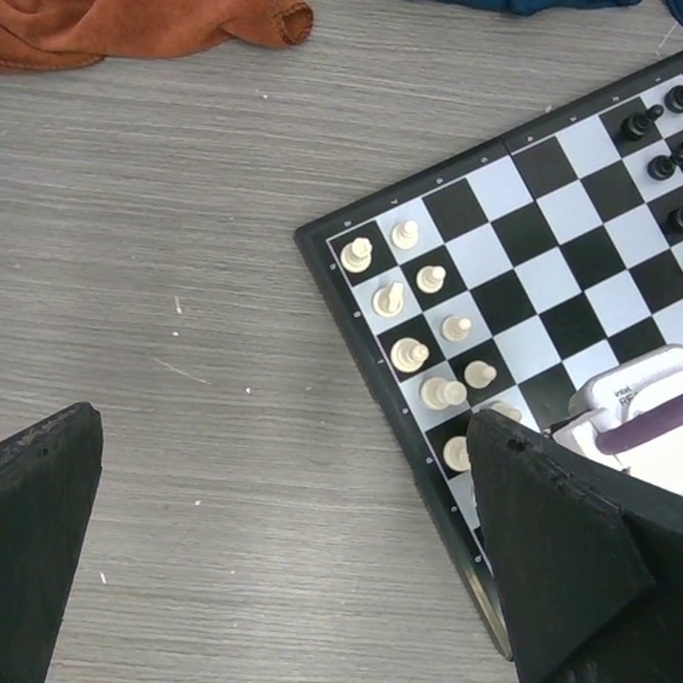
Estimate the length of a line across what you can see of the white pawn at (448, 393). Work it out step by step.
Actual span ~ 2.7 cm
Edge pixels: (420, 393), (466, 393)
Span in the image = 466 - 420 = 46 px
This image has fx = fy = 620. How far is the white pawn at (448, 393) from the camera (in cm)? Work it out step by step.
Depth = focal length * actual span / span in the image = 620 * 2.7 / 46 = 36.4 cm
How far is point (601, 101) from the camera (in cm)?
38.6
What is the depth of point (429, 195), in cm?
37.4
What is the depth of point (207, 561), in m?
0.362
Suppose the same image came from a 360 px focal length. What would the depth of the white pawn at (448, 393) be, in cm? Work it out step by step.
Depth = focal length * actual span / span in the image = 360 * 2.7 / 46 = 21.1 cm
